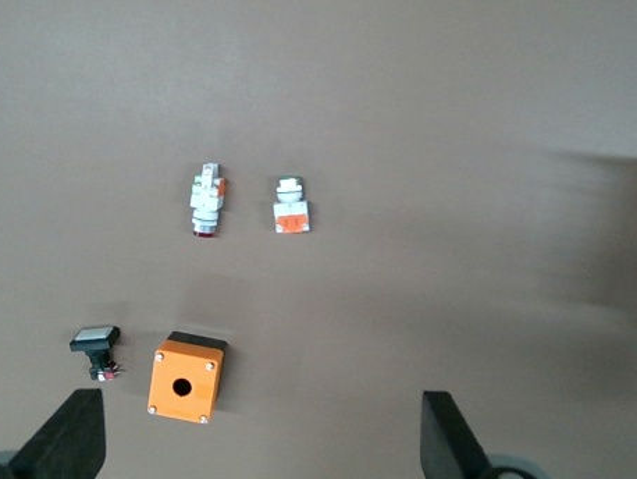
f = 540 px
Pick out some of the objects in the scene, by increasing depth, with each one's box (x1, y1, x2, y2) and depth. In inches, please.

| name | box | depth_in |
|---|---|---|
| white orange connector | [191, 163, 225, 238] | 23.7 |
| orange box | [147, 331, 227, 425] | 23.7 |
| white orange connector | [274, 177, 310, 234] | 23.9 |

